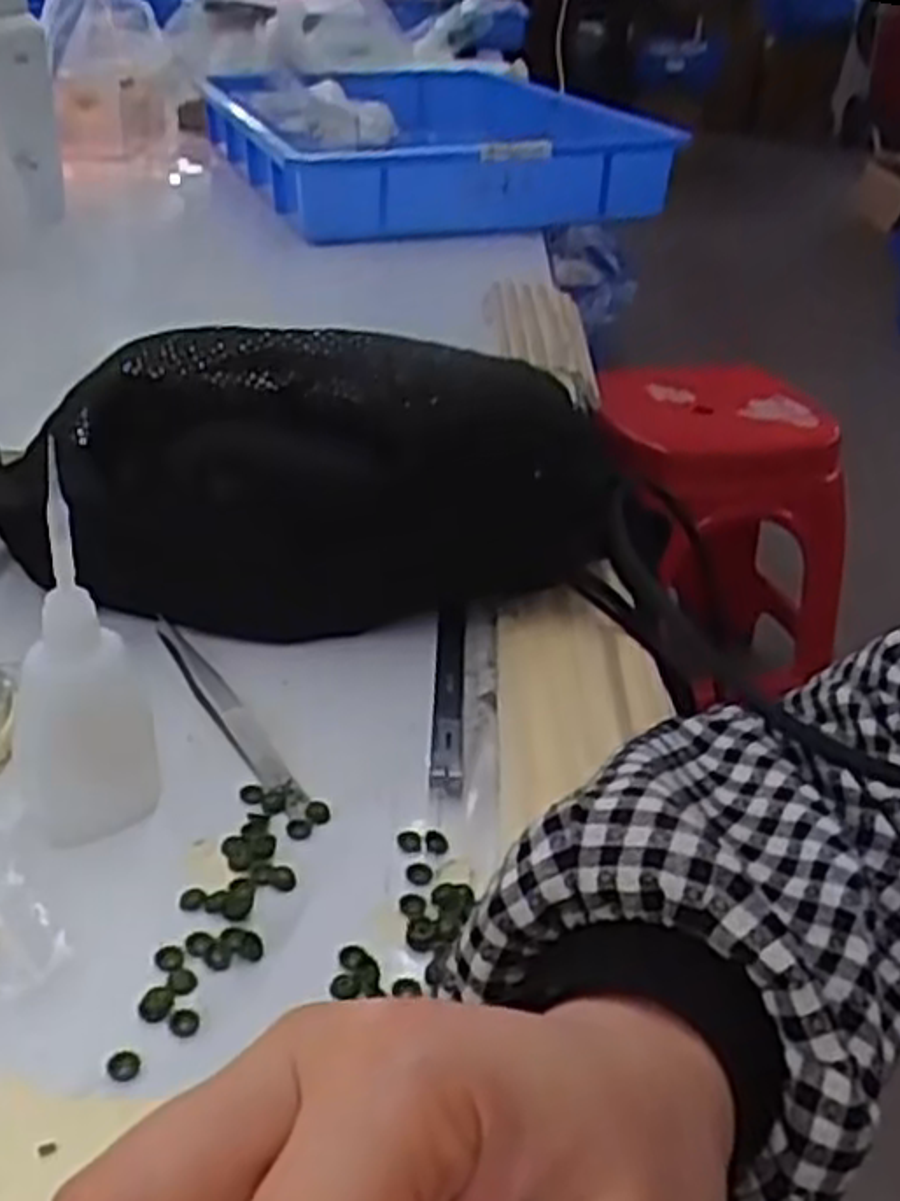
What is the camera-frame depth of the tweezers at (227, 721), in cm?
44.2
